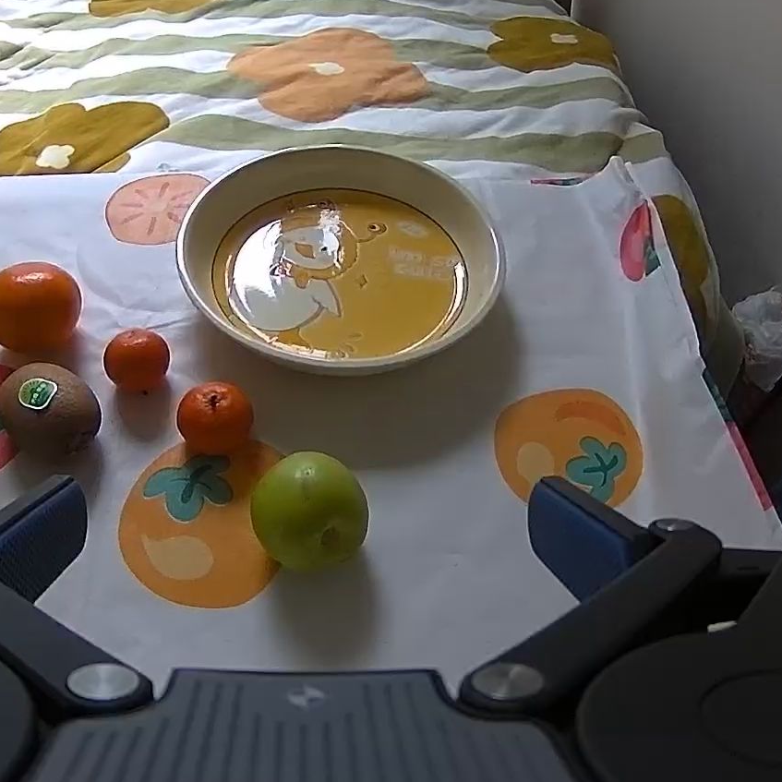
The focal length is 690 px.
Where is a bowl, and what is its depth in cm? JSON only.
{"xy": [347, 261], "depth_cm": 44.0}
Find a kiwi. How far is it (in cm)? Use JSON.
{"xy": [50, 412], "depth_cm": 32.7}
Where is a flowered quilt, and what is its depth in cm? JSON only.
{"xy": [101, 66], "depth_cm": 99.9}
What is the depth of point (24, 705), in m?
0.051
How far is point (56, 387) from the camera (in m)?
0.335
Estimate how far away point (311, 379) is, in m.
0.386
